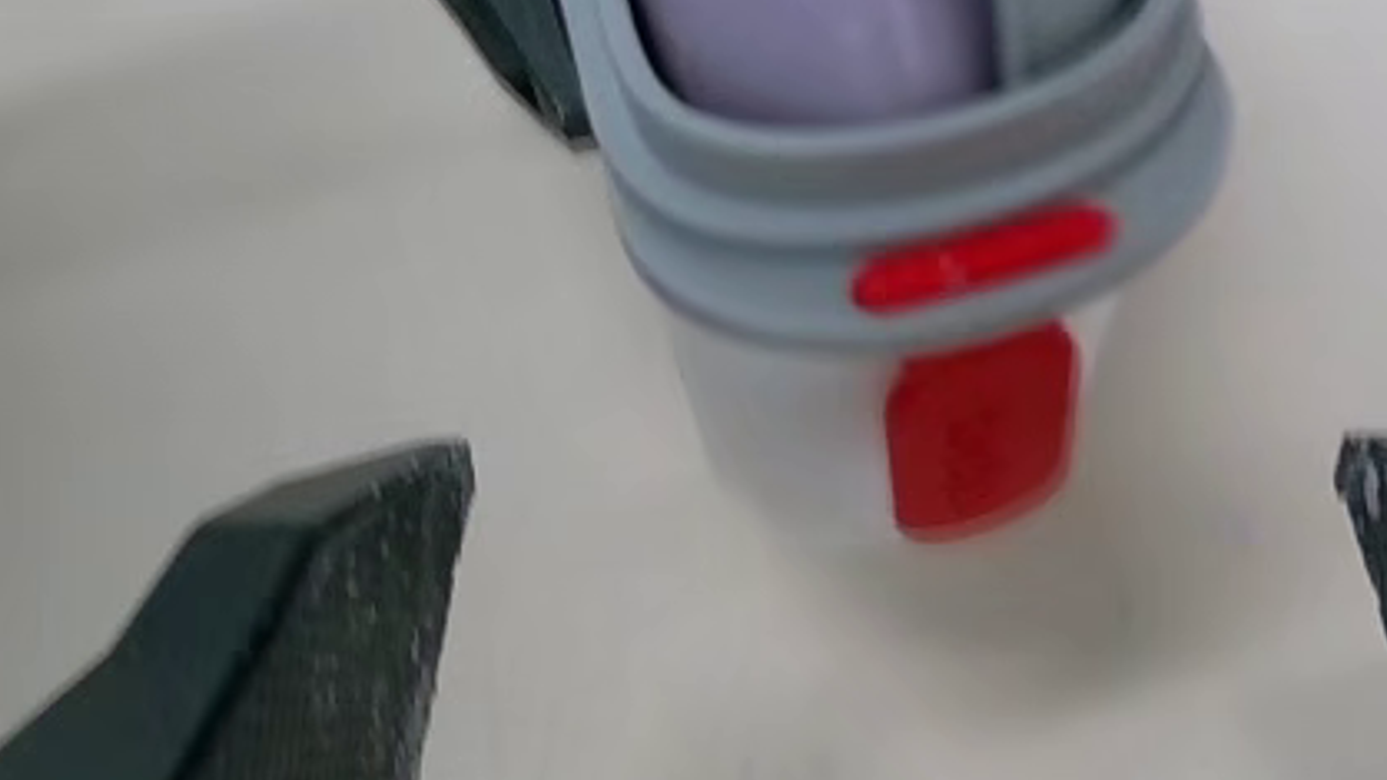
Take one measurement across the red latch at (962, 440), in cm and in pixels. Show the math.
Real span ≈ 1.8 cm
Edge pixels: (890, 460), (1072, 410)
Span in pixels = √((1072 − 890)² + (460 − 410)²) = 189 px
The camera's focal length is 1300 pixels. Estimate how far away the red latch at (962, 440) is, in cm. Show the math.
Distance = focal length × real span / span in pixels = 1300 × 1.8 / 189 = 12.4 cm
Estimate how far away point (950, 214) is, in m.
0.10
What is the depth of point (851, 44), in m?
0.10
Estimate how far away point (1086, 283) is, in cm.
10.3
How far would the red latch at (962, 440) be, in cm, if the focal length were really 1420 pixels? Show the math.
Distance = focal length × real span / span in pixels = 1420 × 1.8 / 189 = 13.5 cm
